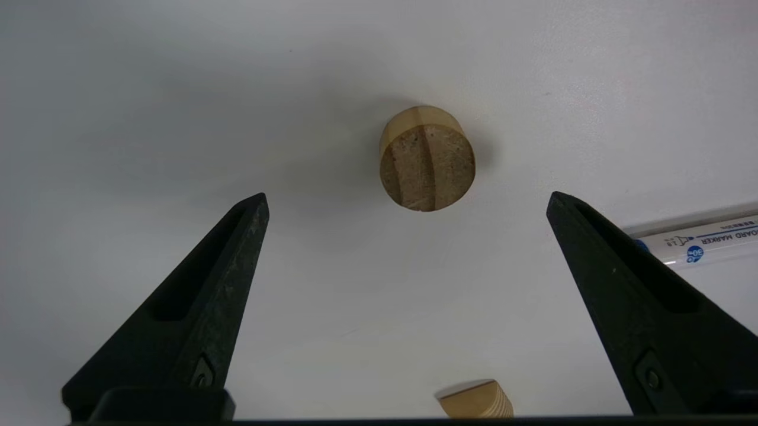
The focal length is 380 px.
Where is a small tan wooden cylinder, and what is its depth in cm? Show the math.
Pixel: (427, 167)
Edge pixels: (381, 158), (474, 158)
Size in the image = 474 - 381 = 93 px
Actual size ~ 3.0 cm
Depth = focal length * actual size / size in the image = 380 * 3.0 / 93 = 12.3 cm
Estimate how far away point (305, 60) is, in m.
0.13
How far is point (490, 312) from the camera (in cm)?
19.0
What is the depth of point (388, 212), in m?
0.16
